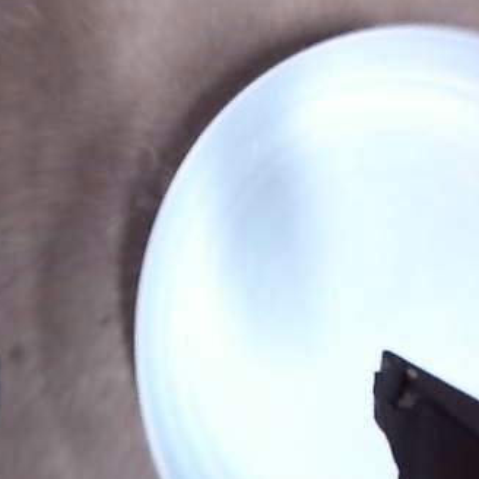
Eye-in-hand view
Prompt: Along the gripper's pointing direction, would the plate at [396, 301] lie beyond a 4 centimetres advance?
A: No
B: Yes
Response: B: Yes

Prompt: distance left right from fingers to the plate at [396, 301]?
A: right: 7.3 centimetres
B: left: 7.3 centimetres
Response: A: right: 7.3 centimetres

